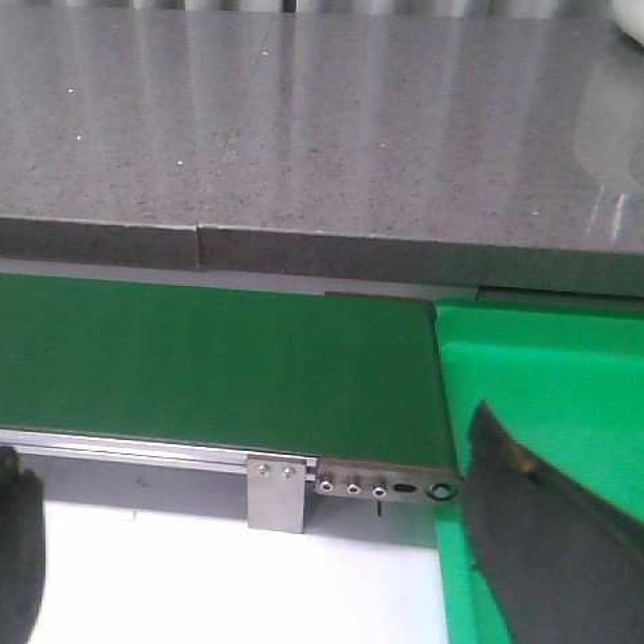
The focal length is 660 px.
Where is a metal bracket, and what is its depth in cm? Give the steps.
Pixel: (275, 479)
Opposite edges: (246, 492), (304, 496)
Span in pixels = sqrt((304 - 246)^2 + (496 - 492)^2) = 58 px
Physical span: about 3.4 cm
Depth = focal length * physical span / span in pixels = 660 * 3.4 / 58 = 38.7 cm
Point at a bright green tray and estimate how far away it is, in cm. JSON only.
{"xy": [574, 381], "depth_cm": 51.0}
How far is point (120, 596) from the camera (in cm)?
38.3
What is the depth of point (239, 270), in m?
0.540
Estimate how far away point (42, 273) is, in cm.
56.6
